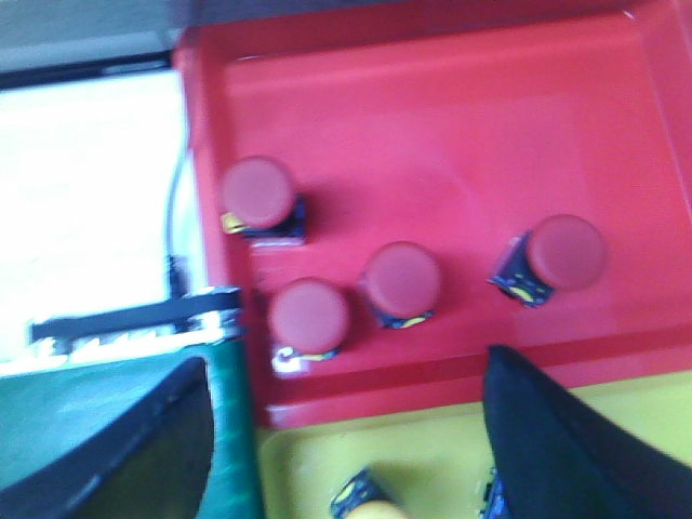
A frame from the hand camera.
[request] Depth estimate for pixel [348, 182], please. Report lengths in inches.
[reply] 13.6 inches
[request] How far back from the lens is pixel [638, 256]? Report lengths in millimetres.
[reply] 341 millimetres
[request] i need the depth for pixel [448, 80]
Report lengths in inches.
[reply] 14.2 inches
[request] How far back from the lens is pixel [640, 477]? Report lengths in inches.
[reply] 2.6 inches
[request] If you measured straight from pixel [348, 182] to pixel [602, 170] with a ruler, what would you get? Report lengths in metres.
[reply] 0.167 metres
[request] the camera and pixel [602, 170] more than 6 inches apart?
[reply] yes
